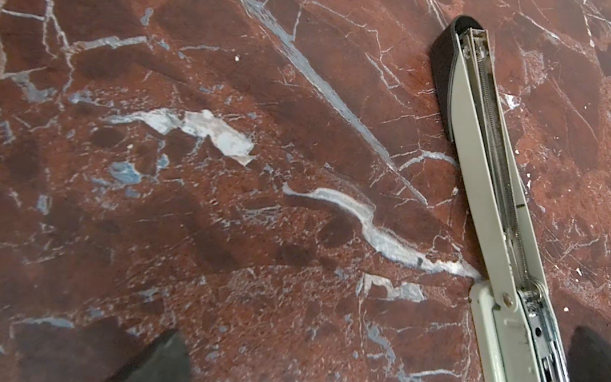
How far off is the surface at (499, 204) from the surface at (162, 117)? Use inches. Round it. 6 in
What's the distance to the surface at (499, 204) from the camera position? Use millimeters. 185 mm
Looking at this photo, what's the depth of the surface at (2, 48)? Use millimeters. 160 mm
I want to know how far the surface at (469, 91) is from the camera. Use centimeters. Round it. 19 cm
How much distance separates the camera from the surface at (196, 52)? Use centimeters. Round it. 18 cm
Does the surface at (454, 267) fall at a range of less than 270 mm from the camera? yes
